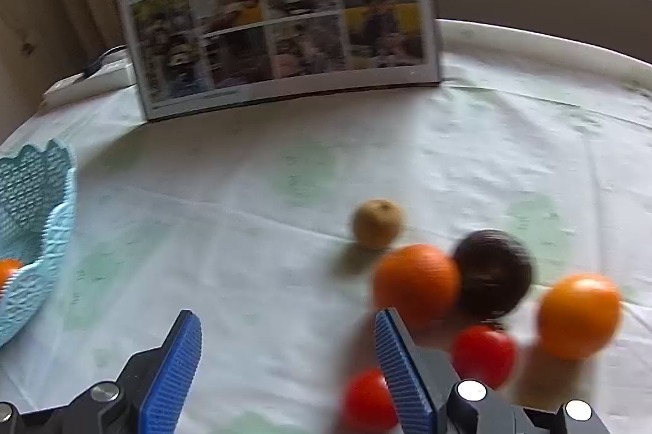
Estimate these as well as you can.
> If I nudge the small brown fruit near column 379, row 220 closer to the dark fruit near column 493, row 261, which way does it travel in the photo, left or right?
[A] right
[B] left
[A] right
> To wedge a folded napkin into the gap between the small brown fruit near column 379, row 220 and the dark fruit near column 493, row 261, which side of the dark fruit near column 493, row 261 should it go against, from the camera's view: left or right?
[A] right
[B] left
[B] left
